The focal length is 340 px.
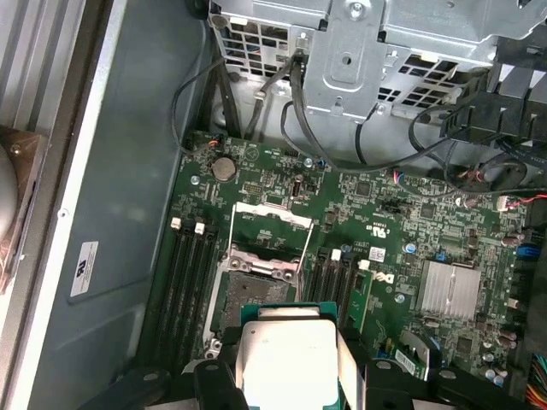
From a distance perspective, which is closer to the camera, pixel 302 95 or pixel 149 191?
pixel 302 95

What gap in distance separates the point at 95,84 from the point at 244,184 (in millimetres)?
160

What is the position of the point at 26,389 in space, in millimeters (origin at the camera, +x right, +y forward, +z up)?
(-106, 146, -79)

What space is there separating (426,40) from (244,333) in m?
0.214

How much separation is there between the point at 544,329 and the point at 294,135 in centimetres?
25.0

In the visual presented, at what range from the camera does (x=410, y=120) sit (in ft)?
1.030

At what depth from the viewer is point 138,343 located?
11.53 inches

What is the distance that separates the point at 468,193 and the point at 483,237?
43 millimetres

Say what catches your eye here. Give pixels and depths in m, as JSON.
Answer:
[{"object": "cpu cover", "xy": [273, 214], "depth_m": 0.296}]

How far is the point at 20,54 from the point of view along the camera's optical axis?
339 mm

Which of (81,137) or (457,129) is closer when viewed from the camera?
(81,137)

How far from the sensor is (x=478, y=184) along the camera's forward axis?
0.947 feet

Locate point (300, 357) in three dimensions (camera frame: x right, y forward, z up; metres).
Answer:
(0.013, 0.151, -0.067)

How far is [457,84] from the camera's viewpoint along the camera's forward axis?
0.252 m

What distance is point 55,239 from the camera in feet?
0.489

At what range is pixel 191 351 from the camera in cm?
29.0

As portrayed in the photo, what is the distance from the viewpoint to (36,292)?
14.7 centimetres

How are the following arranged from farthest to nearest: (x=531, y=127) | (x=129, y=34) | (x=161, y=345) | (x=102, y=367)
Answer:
(x=161, y=345) → (x=102, y=367) → (x=531, y=127) → (x=129, y=34)
